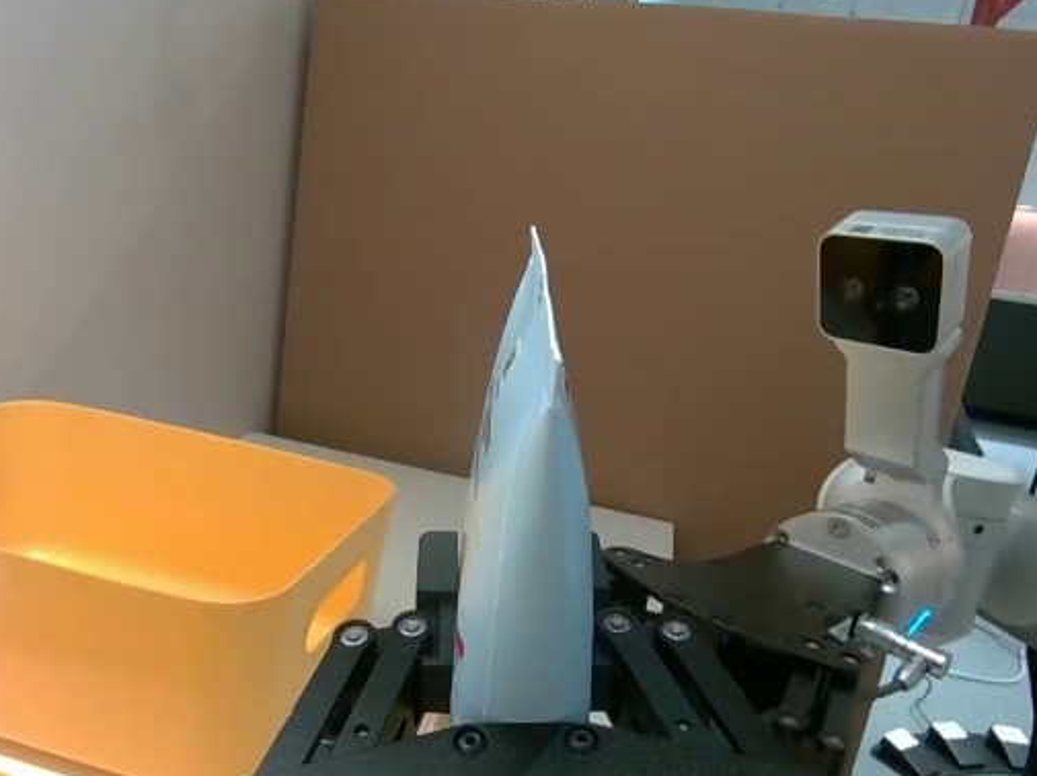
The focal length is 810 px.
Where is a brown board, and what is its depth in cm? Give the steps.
Pixel: (647, 216)
Edges: (643, 514), (685, 9)
Size in the image = √((685 - 643)² + (514 - 9)²) = 507 px
True size ≈ 50.5 cm
Distance from the camera = focal length · true size / size in the image = 810 · 50.5 / 507 = 80.7 cm
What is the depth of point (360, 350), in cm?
93.1
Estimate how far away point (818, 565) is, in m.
0.289
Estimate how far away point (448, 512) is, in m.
0.821
